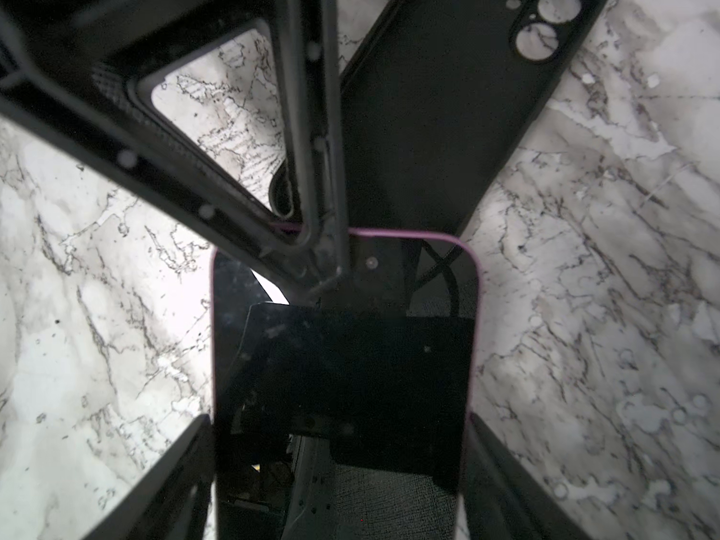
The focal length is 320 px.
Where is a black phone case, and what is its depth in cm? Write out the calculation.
Pixel: (446, 96)
Endpoints: (372, 28), (527, 129)
Apparent span = √((527 − 372)² + (129 − 28)²) = 185 px
Real span ≈ 7.5 cm
Distance = focal length × real span / apparent span = 320 × 7.5 / 185 = 13.0 cm
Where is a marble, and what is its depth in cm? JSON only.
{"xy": [638, 234], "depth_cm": 11.9}
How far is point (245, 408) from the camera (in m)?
0.09
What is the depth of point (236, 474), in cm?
9.4
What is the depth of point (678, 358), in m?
0.11
